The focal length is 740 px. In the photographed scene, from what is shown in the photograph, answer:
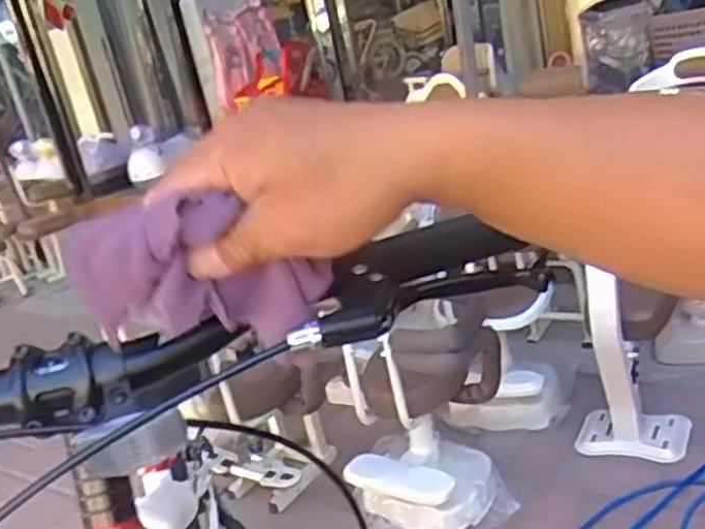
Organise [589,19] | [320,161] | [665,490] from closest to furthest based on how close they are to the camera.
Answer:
[320,161]
[665,490]
[589,19]

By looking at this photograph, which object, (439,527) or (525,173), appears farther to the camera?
(439,527)

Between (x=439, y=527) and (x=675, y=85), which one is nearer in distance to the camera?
(x=439, y=527)

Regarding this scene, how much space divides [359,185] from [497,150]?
65 millimetres

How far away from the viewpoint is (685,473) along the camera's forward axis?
1371 mm

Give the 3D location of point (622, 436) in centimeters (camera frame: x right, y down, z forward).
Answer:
(54.8, 34.8, 148.5)

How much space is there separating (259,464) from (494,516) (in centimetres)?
54.3

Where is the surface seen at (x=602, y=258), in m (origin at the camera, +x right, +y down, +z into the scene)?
(0.124, -0.003, 0.363)

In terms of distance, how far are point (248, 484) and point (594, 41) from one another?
1740 mm

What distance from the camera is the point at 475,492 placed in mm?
1373

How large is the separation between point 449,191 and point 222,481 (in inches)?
54.39

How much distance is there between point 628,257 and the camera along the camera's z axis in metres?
0.36

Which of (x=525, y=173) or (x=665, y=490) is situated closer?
(x=525, y=173)

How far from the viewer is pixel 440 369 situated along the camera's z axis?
48.47 inches

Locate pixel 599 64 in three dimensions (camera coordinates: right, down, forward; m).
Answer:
(0.785, -0.636, 2.334)

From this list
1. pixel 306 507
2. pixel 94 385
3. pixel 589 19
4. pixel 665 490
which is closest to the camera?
pixel 94 385

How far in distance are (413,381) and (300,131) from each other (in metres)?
0.97

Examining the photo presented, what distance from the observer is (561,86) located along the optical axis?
225.7 cm

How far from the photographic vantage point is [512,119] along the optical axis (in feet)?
1.11

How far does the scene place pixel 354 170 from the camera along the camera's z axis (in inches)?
13.00

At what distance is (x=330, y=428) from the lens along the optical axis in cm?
166.8

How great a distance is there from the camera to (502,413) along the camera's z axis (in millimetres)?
1631

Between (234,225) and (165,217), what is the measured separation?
34mm
